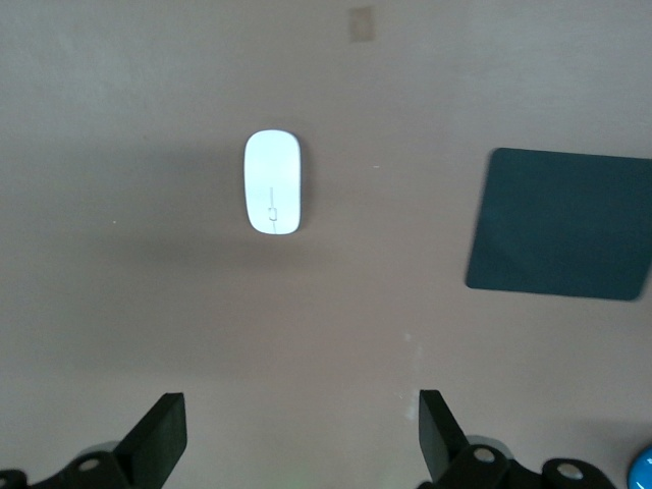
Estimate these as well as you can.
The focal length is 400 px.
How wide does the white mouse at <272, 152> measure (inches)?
around 2.4 in

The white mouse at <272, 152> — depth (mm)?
around 413 mm

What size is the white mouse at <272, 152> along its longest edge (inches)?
around 4.5 in

